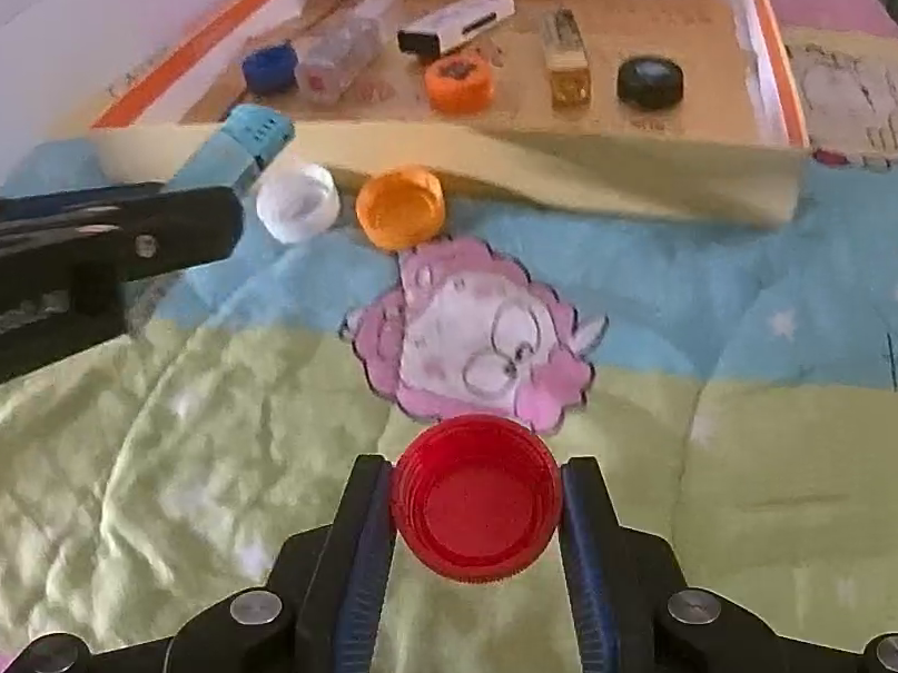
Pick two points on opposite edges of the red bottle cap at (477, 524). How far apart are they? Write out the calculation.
Physical span ~ 3.0 cm
Edge pixels: (477, 415), (477, 584)
Span in the image = 584 - 415 = 169 px
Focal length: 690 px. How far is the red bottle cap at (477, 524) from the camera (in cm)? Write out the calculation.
Distance = focal length * physical span / span in the image = 690 * 3.0 / 169 = 12.2 cm
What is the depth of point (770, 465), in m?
0.162
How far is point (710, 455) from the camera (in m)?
0.167
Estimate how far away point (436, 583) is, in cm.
15.1
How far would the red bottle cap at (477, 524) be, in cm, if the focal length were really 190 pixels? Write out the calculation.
Distance = focal length * physical span / span in the image = 190 * 3.0 / 169 = 3.4 cm
